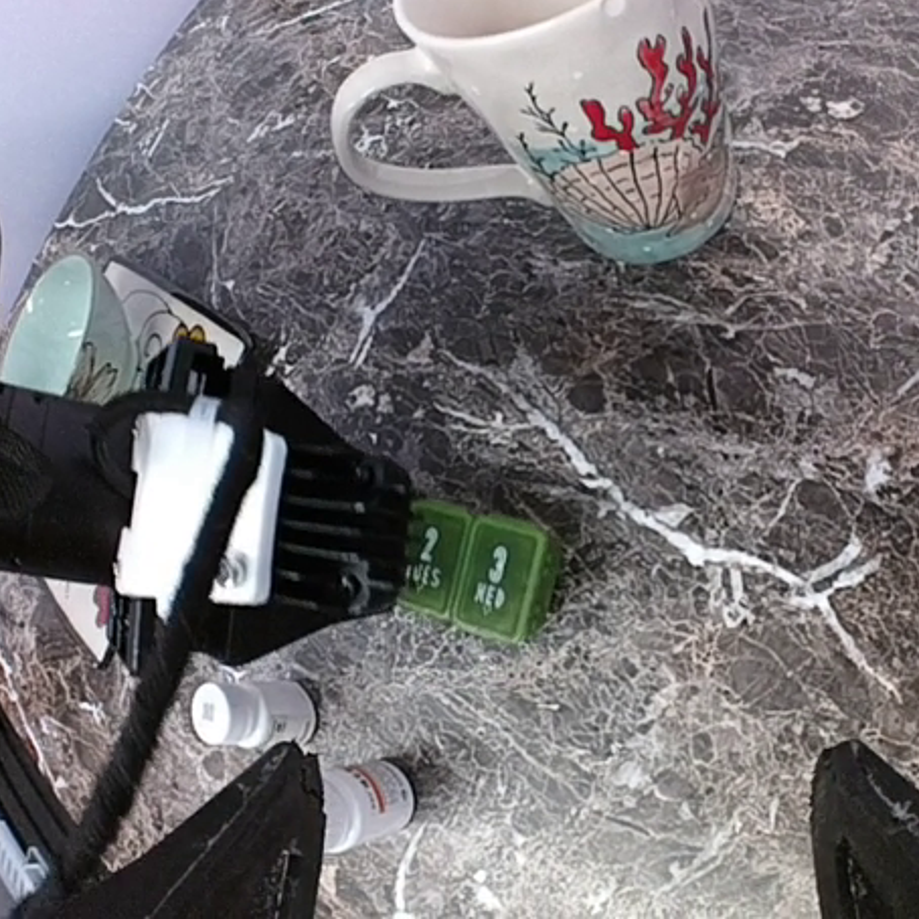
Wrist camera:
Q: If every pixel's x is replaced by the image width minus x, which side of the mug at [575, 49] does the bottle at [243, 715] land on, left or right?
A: right
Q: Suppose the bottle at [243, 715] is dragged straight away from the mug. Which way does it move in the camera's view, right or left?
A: left
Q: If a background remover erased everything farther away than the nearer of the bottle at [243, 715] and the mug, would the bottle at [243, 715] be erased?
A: yes
